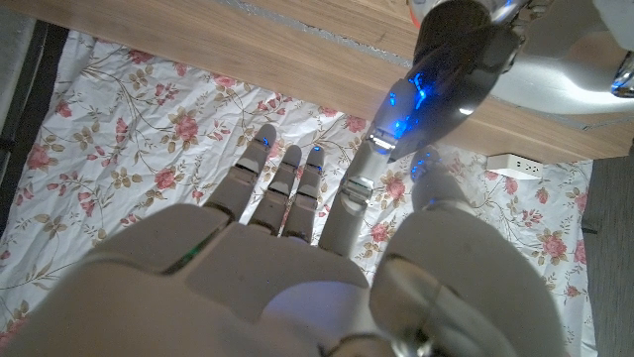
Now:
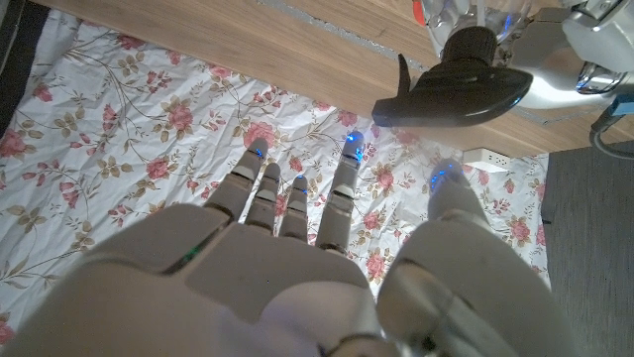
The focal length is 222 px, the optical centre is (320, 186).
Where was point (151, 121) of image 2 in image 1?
[159, 132]
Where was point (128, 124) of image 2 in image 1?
[138, 136]
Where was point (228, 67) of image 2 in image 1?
[232, 77]
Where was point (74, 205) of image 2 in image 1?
[91, 214]
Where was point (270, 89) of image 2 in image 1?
[275, 97]
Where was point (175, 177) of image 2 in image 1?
[181, 186]
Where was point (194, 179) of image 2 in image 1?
[199, 189]
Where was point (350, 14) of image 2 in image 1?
[344, 20]
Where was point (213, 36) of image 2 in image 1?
[212, 47]
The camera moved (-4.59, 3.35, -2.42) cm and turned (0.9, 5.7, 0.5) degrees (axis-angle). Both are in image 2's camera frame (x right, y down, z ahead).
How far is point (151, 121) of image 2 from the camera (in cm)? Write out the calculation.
In image 1: (159, 132)
Lens distortion: small
With the camera's turn undone = (159, 132) rotated by (-0.9, -5.7, -0.5) degrees = (123, 133)
Parallax in x = 123 - 151 = -28 px
Pixels from centre = 123 - 320 = -197 px
Depth = (focal length * move right - pixels from centre * move ahead) / parallax = (222 * (-4.59) - (-197) * (-2.42)) / (-28) = (-1018.98 - 476.74) / (-28) = -1495.72 / (-28) = 53.4 cm
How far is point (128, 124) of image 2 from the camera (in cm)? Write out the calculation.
In image 1: (138, 136)
Lens distortion: small
With the camera's turn undone = (138, 136) rotated by (-0.9, -5.7, -0.5) degrees = (98, 137)
Parallax in x = 98 - 128 = -30 px
Pixels from centre = 98 - 320 = -222 px
Depth = (focal length * move right - pixels from centre * move ahead) / parallax = (222 * (-4.59) - (-222) * (-2.42)) / (-30) = (-1018.98 - 537.24) / (-30) = -1556.22 / (-30) = 51.9 cm
